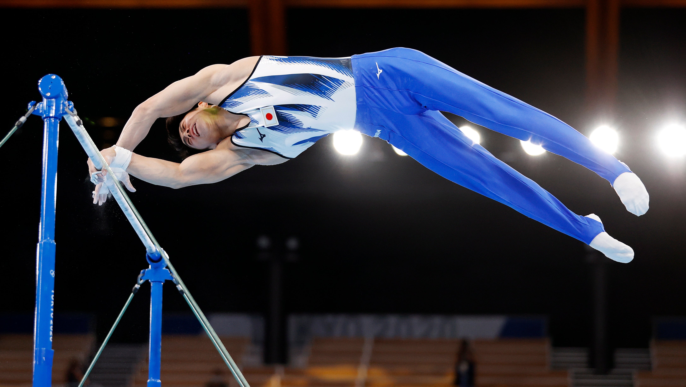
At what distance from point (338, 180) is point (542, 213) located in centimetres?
1262

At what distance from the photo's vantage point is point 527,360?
66.4 ft

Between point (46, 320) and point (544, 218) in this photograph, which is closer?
point (46, 320)

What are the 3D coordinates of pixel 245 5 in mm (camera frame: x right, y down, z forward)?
(-1028, -1984, 13219)

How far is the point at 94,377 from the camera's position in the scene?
2103cm

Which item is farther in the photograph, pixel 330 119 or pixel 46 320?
pixel 330 119

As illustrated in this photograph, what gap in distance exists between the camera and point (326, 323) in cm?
2284

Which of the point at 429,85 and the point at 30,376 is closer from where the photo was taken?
the point at 429,85

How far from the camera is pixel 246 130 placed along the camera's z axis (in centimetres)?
532

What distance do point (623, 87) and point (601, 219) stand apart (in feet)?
15.4

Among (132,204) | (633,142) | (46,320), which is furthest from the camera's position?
(633,142)

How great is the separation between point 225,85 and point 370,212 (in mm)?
18336

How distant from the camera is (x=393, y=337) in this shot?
22.3 m

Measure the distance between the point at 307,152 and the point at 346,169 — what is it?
185 cm

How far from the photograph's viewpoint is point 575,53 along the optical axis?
1382 cm

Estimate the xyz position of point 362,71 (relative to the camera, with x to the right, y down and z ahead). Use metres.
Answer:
(0.08, -0.51, 5.25)

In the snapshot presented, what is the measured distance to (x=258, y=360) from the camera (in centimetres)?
2141

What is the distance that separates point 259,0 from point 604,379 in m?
10.1

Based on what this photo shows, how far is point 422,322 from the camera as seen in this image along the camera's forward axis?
22453 millimetres

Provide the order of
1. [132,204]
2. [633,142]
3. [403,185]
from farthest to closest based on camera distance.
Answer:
[403,185] → [633,142] → [132,204]

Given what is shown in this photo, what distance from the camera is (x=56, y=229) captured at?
25.2 feet

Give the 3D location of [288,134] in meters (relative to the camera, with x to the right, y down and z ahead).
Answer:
(-0.23, -0.25, 5.32)

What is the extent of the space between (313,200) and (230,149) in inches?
706
